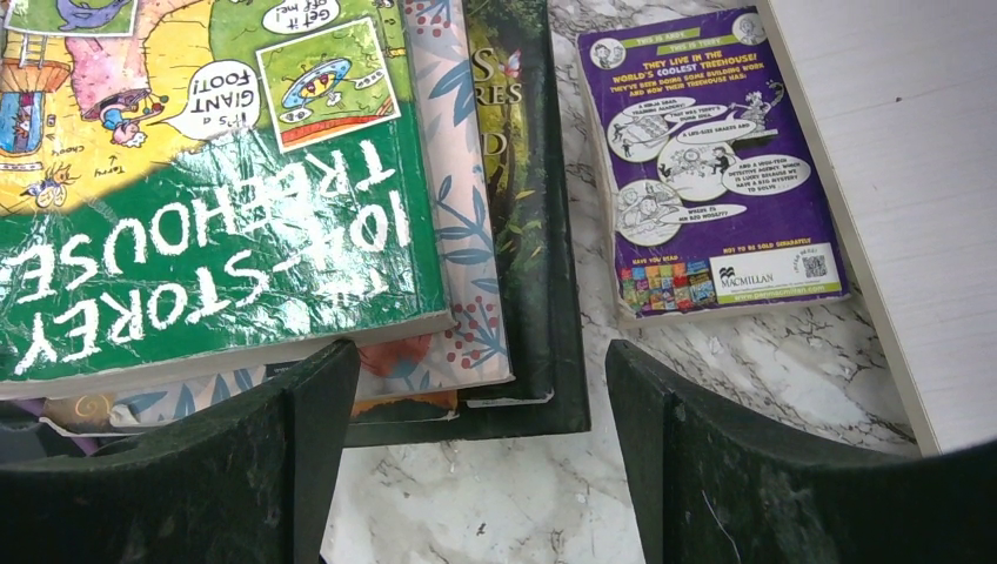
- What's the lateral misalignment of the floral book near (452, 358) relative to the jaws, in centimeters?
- left: 0.9 centimeters
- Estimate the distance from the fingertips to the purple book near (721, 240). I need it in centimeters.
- 20.7 centimeters
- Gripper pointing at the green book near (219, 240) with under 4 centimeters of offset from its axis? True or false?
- false
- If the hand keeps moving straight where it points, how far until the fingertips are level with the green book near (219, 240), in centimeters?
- 1.7 centimeters
